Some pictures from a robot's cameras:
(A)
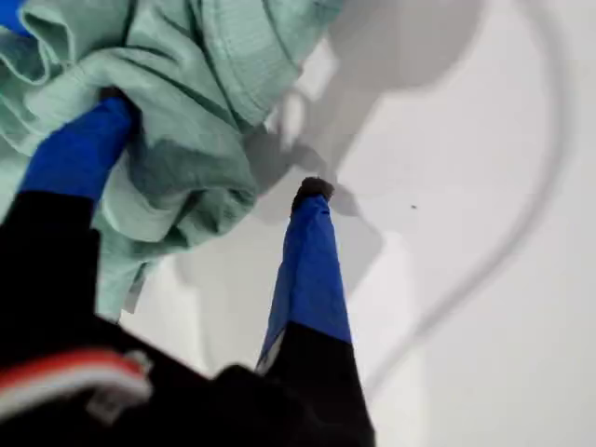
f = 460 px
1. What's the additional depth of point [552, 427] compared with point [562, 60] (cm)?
About 5.0 cm.
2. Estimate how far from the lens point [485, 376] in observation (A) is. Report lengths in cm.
About 19.0 cm.
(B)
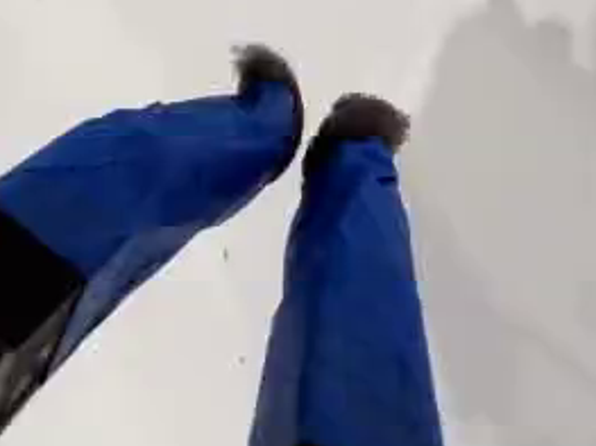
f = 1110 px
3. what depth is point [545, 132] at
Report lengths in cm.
About 22.5 cm.
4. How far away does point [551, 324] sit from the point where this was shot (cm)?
About 23.0 cm.
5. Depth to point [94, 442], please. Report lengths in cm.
About 32.1 cm.
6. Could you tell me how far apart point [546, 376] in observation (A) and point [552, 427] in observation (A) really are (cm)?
About 2.4 cm.
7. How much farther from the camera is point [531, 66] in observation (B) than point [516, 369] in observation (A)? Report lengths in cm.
3.5 cm.
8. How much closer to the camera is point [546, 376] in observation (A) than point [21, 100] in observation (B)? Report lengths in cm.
13.9 cm.
